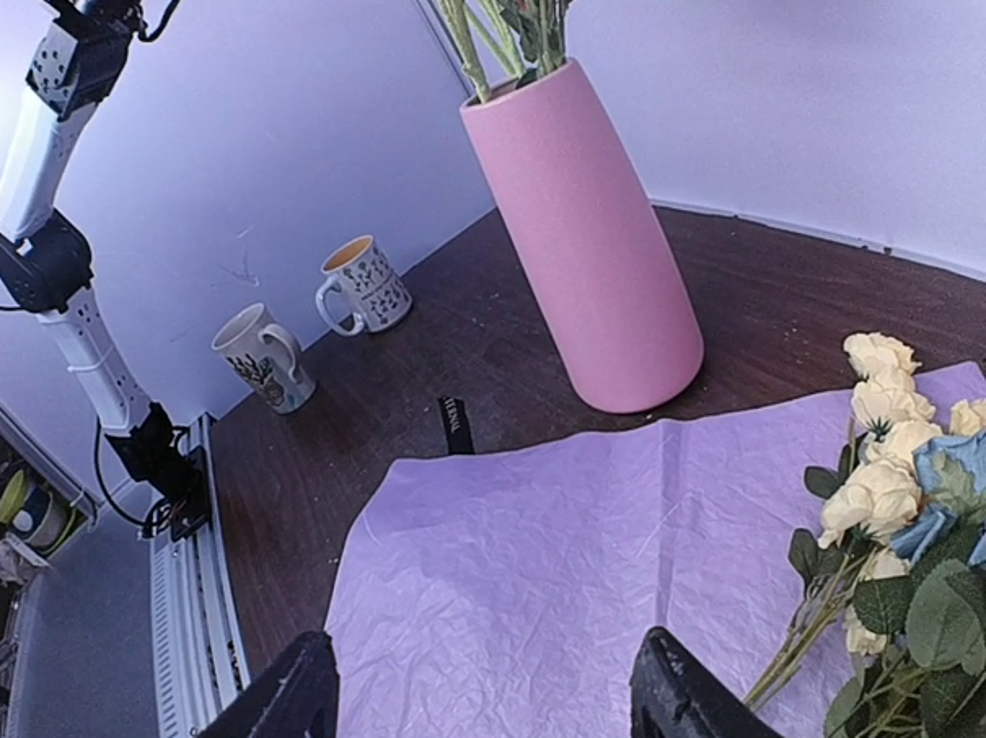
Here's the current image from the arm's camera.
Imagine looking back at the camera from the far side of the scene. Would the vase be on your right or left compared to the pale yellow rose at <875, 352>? right
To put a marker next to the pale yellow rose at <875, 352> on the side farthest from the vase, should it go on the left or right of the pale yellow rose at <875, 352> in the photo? right
